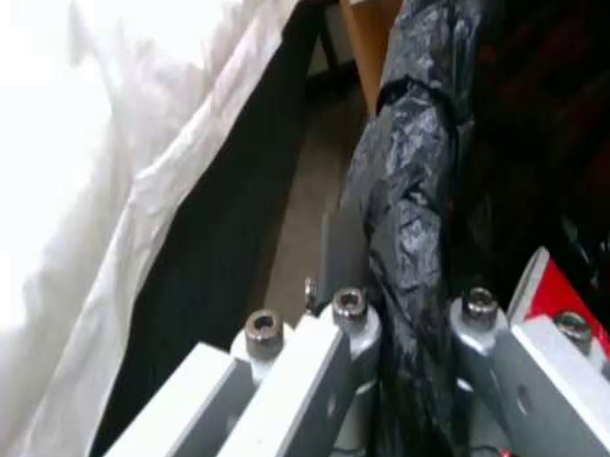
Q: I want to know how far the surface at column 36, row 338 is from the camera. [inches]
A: 7.8 in
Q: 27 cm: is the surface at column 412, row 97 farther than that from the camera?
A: no
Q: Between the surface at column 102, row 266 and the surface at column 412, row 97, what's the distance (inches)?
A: 8.1 in
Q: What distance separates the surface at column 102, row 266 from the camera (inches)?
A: 10.0 in
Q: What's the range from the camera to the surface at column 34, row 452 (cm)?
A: 19.6 cm
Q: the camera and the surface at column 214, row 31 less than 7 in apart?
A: no
